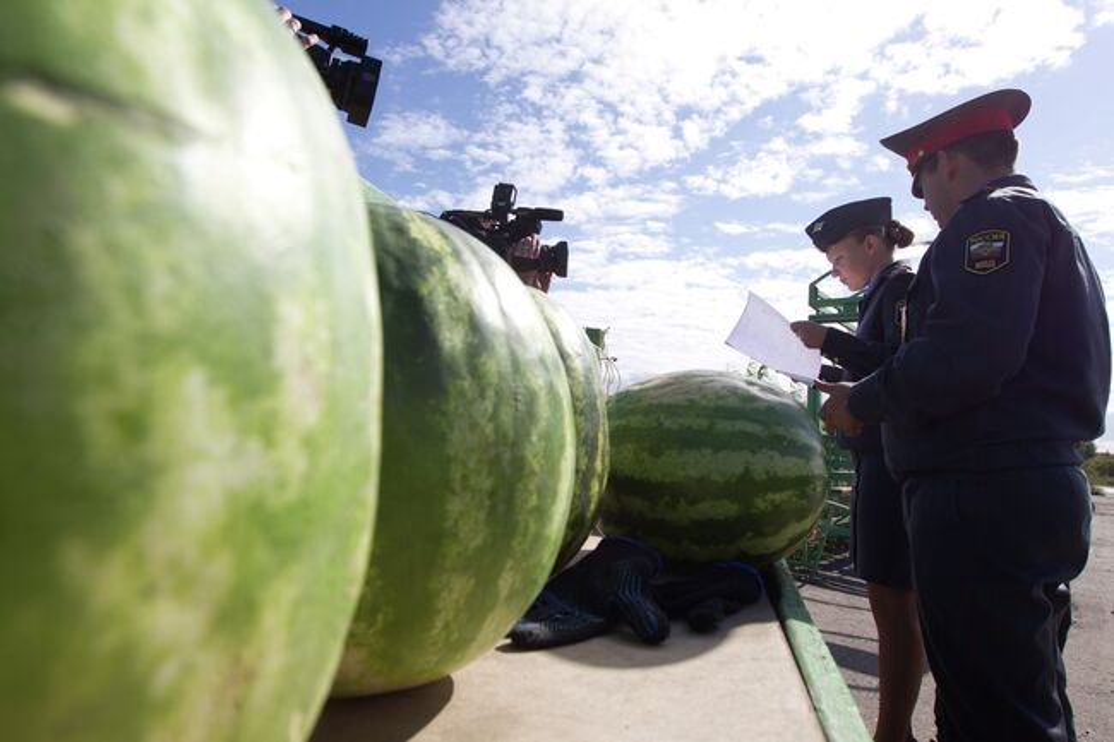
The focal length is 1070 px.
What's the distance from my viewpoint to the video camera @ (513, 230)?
249 centimetres
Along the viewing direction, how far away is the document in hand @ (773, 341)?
222 centimetres
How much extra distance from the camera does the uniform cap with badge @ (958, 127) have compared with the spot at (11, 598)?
145 centimetres
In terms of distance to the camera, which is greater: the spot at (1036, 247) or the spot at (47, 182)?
The spot at (1036, 247)
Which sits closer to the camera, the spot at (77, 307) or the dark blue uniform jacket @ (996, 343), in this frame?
The spot at (77, 307)
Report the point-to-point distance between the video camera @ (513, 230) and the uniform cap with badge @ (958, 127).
99 centimetres
